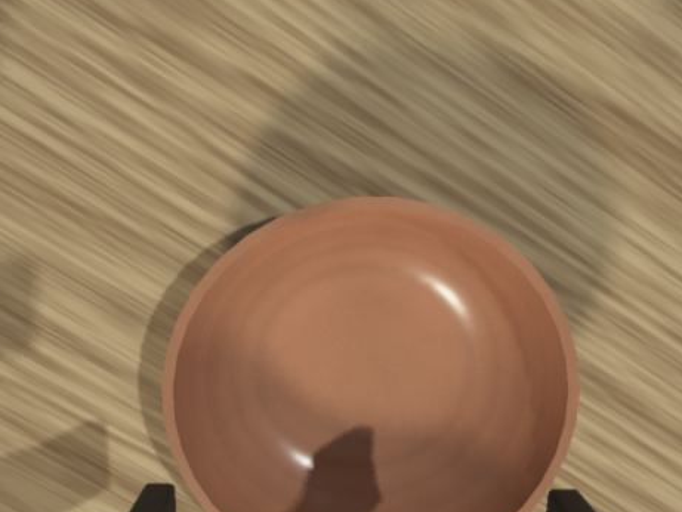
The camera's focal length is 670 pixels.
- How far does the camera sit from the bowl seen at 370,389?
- 21 cm.
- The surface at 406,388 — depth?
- 21 cm.
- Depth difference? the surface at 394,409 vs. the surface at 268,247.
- 3 cm.
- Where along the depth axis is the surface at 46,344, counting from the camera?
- 21 cm.
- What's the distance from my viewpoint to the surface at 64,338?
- 21 cm.
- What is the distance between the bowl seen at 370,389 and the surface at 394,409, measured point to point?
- 1 cm.
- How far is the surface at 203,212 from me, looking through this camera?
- 20 cm.
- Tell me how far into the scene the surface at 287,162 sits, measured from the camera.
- 20 cm.
